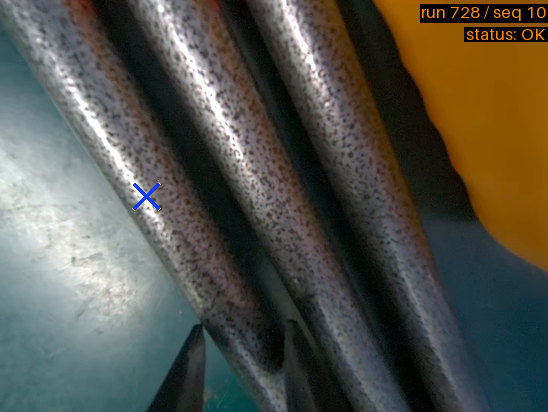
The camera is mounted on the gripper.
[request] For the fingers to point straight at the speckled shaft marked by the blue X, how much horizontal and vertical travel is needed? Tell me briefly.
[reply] Jog 32 millimeters to the left and 52 millimeters up.
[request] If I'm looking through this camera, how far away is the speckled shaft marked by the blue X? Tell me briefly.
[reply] About 78 millimeters from the camera.
